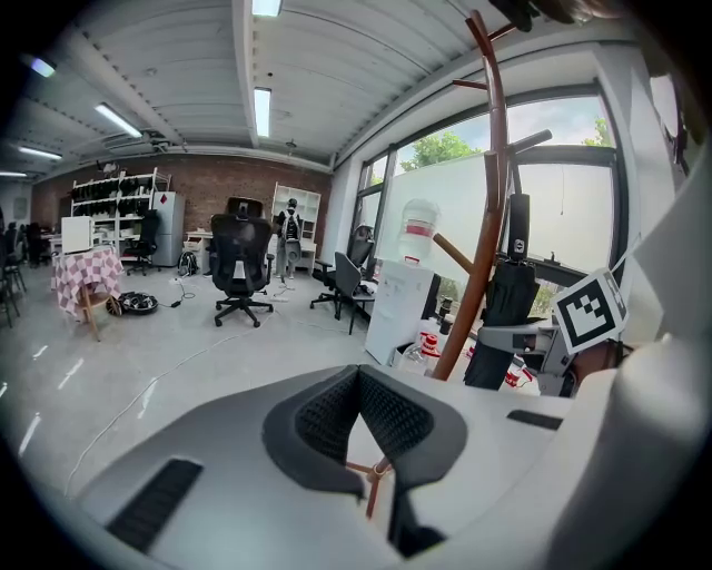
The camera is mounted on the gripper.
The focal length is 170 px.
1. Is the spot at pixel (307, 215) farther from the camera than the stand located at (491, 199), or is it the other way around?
spot at pixel (307, 215)
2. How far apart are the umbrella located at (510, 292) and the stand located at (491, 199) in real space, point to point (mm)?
135
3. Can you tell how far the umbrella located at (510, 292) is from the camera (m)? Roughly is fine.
0.19
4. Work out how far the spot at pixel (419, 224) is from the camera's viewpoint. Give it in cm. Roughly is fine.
107
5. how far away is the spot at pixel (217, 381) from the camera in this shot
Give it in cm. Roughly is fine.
79
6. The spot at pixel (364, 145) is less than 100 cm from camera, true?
no
